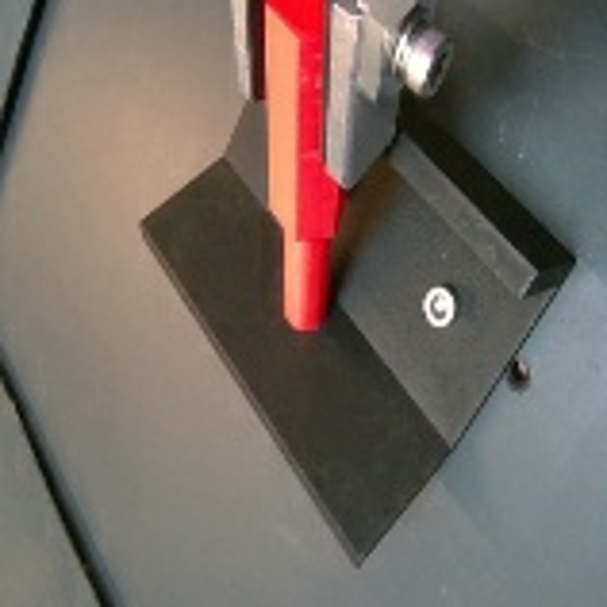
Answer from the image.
**Question:** quick check: the surface at column 63, row 132 or the fixture near column 393, row 397 closer to cam?
**Answer:** The fixture near column 393, row 397.

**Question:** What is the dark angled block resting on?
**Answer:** It is resting on a flat grey surface.

**Question:** Which is farther from the spot the photo was taken from, the surface at column 601, row 524 or the surface at column 474, row 232?
**Answer:** The surface at column 601, row 524.

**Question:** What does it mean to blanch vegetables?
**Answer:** Boil briefly, then cool in ice water

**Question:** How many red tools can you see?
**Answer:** There is one red tool.

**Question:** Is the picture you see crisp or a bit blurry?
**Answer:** It is a bit blurry, with soft, low-resolution detail.

